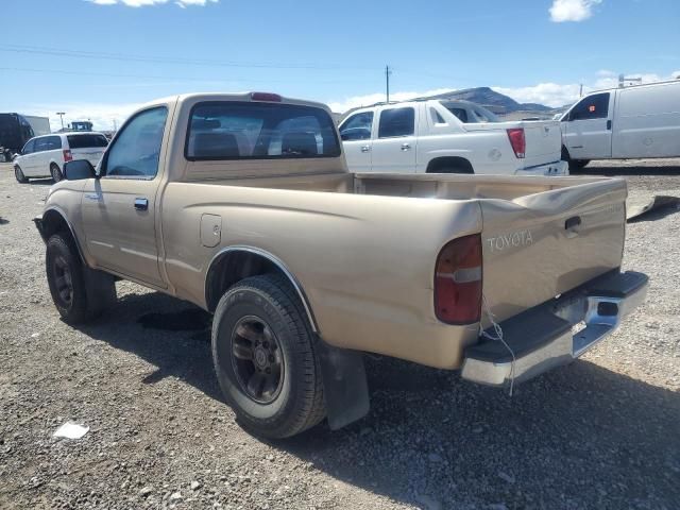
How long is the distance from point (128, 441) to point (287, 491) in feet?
3.43

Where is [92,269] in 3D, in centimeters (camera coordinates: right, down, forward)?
(-215, 12, 481)

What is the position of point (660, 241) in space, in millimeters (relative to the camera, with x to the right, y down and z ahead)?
(3916, -162, 6754)

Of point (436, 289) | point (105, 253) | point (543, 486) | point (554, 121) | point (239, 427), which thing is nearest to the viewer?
point (436, 289)

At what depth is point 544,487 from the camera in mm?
2645

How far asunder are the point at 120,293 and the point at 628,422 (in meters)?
4.93

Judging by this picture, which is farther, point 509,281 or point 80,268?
point 80,268

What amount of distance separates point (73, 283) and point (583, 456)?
4138 millimetres

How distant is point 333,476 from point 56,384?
87.3 inches

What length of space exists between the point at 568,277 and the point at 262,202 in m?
1.68

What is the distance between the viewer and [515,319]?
2590 mm

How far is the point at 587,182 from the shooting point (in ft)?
11.2

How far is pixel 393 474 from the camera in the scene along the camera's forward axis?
9.12ft

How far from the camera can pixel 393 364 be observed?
12.8 feet

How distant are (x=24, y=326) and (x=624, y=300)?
484cm

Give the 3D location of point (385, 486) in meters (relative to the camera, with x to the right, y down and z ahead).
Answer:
(0.22, 1.13, 2.70)

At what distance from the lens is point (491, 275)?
2.37 meters

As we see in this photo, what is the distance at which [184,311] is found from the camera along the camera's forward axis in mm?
5301

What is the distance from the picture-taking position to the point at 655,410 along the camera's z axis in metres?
3.27

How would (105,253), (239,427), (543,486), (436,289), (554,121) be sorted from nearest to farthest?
(436,289) < (543,486) < (239,427) < (105,253) < (554,121)

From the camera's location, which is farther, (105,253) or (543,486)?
(105,253)

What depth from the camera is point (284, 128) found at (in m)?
4.39

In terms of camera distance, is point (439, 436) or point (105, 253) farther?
point (105, 253)
